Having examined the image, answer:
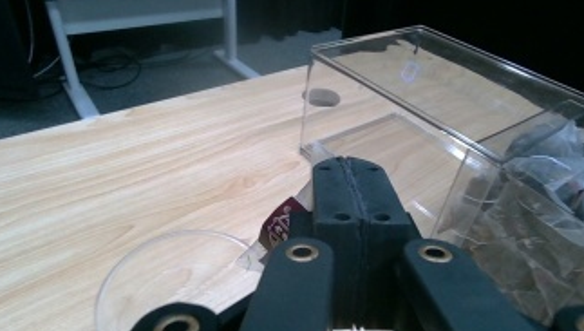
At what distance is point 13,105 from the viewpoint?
1.492 m

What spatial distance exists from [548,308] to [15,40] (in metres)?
1.502

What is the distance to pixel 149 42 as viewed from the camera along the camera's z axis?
6.396 feet

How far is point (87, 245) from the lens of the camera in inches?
11.41

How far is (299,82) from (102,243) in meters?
0.330

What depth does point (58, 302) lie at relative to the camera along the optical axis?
0.828 ft

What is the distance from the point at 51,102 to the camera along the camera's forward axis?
1.529m

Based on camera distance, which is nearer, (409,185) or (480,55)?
(409,185)

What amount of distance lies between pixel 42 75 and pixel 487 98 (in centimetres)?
170.8

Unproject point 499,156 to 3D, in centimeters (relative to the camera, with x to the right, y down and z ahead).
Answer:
(12.5, -0.5, 23.1)

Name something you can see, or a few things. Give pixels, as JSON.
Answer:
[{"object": "brown label", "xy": [279, 223]}]

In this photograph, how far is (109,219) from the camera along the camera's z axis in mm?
311

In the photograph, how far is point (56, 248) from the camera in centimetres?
28.5

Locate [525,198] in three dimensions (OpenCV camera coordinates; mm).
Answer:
(141, 20, 231)

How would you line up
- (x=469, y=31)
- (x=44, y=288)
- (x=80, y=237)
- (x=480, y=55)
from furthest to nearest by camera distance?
(x=469, y=31) > (x=480, y=55) > (x=80, y=237) > (x=44, y=288)

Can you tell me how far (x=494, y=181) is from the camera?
0.239 m

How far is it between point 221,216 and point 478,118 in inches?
10.65

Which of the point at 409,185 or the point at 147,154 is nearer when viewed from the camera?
the point at 409,185
